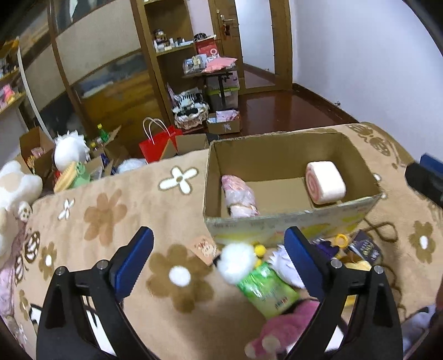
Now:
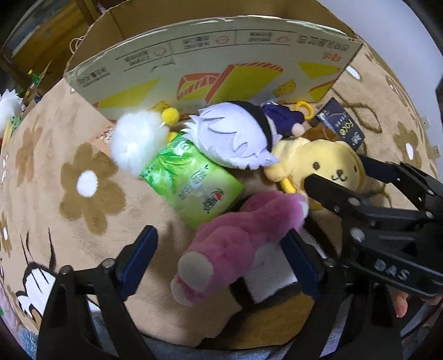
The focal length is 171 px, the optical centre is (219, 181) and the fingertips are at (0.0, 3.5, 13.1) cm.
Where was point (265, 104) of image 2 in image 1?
[316, 243]
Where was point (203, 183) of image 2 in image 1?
[276, 293]
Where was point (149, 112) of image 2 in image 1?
[246, 244]
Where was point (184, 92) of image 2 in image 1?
[271, 237]
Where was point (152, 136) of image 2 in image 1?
[249, 263]
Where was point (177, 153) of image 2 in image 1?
[263, 275]
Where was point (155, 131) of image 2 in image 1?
[251, 259]
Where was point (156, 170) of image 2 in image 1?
[248, 283]
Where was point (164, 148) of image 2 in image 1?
[254, 270]
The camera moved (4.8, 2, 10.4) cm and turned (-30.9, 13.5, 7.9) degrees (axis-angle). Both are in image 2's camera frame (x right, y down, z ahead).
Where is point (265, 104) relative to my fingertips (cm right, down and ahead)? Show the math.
Match in image 1: (316, 243)
Lens distortion: too large to triangulate
Depth ≈ 14.3 cm
Right of the camera ≈ 4.3 cm
Down from the camera ≈ -7.0 cm
Offset = (right, down, depth) − fingertips = (4.3, -7.0, 14.3) − (0.0, 3.5, 13.1) = (4.3, -10.5, 1.2) cm
Would the fingertips close on that exact spot? no
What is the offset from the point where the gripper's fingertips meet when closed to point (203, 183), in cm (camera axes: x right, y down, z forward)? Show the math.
Match in image 1: (276, 293)
Lens distortion: too large to triangulate
Depth ≈ 13.0 cm
Right of the camera = (x − centre x) × depth / focal length = (203 − 219) × 13.0 / 171 = -1.2 cm
Down from the camera = (y − centre y) × depth / focal length = (183 − 181) × 13.0 / 171 = 0.2 cm
Offset = (right, down, depth) − fingertips = (-1.2, 0.2, 13.0) − (0.0, 3.5, 13.1) = (-1.2, -3.3, -0.1) cm
Would the fingertips close on that exact spot? no
